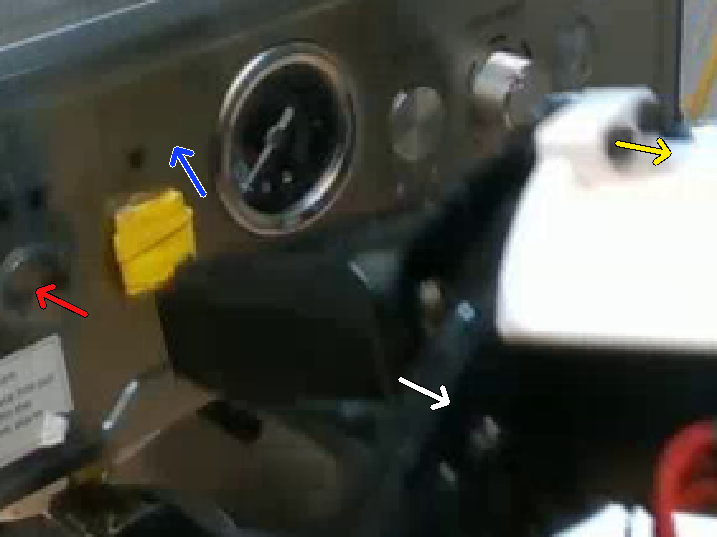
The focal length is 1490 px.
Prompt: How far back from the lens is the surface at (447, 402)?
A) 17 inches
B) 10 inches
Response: B

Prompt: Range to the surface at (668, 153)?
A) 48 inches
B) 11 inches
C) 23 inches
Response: B

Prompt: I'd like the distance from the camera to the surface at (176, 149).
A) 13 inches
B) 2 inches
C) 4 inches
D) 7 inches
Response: A

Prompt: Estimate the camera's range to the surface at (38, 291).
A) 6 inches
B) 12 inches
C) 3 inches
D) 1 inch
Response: B

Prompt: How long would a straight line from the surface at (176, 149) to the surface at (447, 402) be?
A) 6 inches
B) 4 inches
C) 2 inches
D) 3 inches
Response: B

